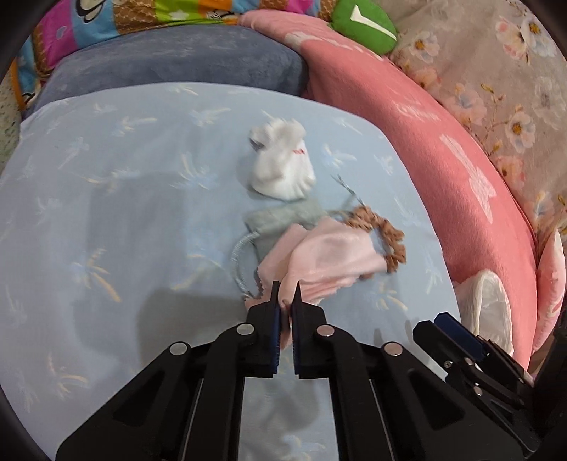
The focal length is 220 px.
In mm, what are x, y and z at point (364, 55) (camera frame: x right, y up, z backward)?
(253, 590, -520)

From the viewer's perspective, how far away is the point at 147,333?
0.112 metres

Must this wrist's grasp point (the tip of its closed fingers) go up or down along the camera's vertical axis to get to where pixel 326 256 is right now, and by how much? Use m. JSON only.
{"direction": "up", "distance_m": 0.019}

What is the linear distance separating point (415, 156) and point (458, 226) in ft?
0.521

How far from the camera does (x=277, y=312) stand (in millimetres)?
92

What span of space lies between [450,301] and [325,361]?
256 mm

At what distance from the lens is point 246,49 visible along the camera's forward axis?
0.394 m

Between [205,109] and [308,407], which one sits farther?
[205,109]

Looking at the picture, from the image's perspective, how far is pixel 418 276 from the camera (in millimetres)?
214

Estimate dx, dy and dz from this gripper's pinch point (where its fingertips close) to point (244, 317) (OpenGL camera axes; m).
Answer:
(-0.030, -0.024, -0.010)

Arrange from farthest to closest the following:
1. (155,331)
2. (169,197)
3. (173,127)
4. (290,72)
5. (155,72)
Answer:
(290,72), (155,72), (173,127), (169,197), (155,331)

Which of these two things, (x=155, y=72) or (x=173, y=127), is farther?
(x=155, y=72)

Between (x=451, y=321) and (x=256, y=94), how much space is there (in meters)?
0.354

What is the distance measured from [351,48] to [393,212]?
65.2cm

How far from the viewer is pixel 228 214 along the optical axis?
0.171 metres

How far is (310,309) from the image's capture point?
94mm

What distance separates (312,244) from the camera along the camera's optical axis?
137 mm

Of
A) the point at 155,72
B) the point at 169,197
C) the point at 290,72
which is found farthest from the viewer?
the point at 290,72

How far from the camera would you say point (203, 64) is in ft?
1.110

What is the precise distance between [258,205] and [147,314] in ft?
0.410

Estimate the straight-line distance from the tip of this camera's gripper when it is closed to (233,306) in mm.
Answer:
43

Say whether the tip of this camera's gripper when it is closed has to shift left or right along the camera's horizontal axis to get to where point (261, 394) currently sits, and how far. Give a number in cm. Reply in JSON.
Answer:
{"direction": "left", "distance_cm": 1.8}

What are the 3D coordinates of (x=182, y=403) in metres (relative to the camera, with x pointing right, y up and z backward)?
(-0.032, -0.052, -0.045)

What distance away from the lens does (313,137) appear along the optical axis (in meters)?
0.257

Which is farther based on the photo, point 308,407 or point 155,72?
point 155,72

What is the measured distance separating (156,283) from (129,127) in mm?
182

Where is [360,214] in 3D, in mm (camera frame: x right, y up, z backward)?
(70, 17, -202)
